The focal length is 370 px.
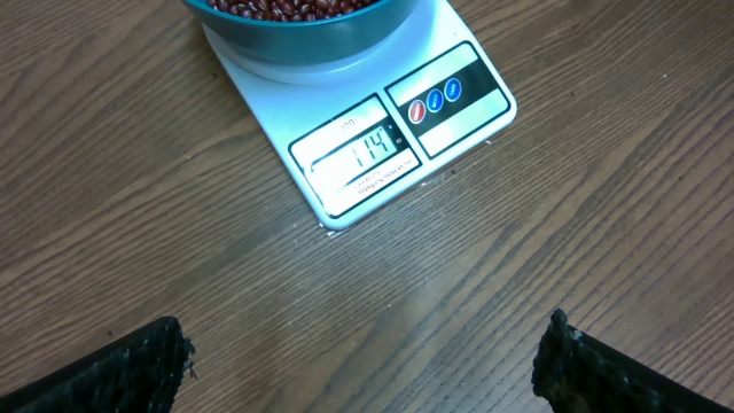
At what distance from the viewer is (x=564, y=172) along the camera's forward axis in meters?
0.25

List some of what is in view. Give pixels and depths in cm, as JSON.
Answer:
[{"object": "scale", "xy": [459, 96], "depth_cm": 24.2}, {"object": "bowl", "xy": [304, 33], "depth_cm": 16.4}]

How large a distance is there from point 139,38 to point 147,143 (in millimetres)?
81

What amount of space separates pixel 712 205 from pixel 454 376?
0.21m

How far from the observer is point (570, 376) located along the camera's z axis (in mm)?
85

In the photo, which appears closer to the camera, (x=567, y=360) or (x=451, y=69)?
(x=567, y=360)

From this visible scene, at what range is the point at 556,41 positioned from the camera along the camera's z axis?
27.1cm

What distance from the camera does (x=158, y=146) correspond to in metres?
0.25

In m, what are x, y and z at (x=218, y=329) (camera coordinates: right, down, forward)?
(-0.093, 0.076, 0.230)

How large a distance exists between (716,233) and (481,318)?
0.562 ft

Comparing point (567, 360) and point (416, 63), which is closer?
point (567, 360)

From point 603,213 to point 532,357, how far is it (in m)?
0.11

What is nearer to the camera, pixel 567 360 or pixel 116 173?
pixel 567 360

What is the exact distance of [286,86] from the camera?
0.776 feet

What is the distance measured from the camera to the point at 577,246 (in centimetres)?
24.4

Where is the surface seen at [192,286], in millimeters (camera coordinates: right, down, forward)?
(-112, 49, 234)

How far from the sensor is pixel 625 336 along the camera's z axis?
9.24 inches

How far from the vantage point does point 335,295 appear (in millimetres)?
235
